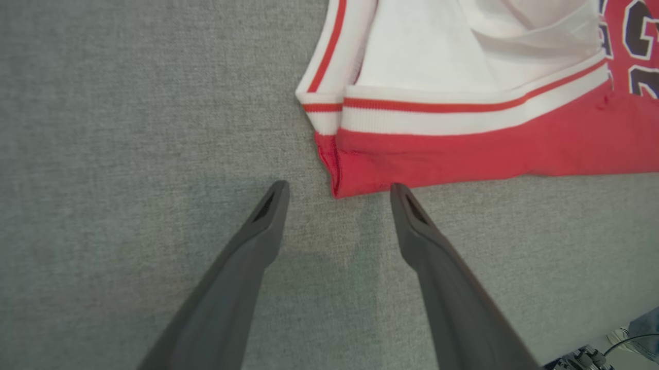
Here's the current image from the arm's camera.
Estimate the distance from the camera to point (327,295). In metres, please.
0.115 m
Estimate the distance from the camera to point (583,276). In metres, please.
0.156 m
Estimate the distance from the camera to point (577,162). In metres, please.
0.136 m
Estimate the distance from the camera to point (361,267). In metres, please.
0.118 m
Estimate the distance from the camera to point (62,330). In metres, please.
0.092 m
Estimate the distance from the camera to point (354,212). In metres, please.
0.116 m
